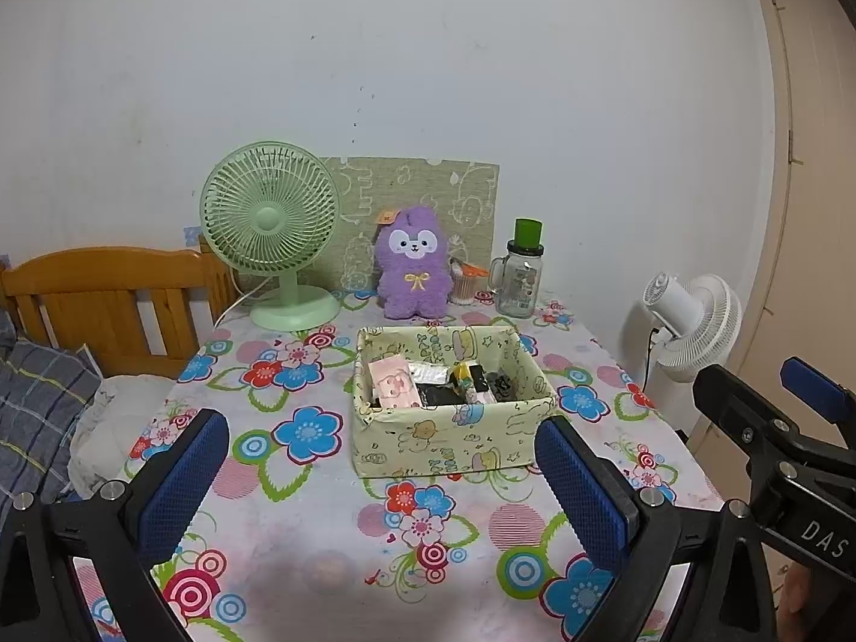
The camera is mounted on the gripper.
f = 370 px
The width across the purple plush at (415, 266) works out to 14.0 centimetres.
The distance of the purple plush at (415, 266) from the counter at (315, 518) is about 46.9 centimetres.
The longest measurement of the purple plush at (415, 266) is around 22.0 centimetres.
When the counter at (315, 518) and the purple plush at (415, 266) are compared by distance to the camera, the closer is the counter.
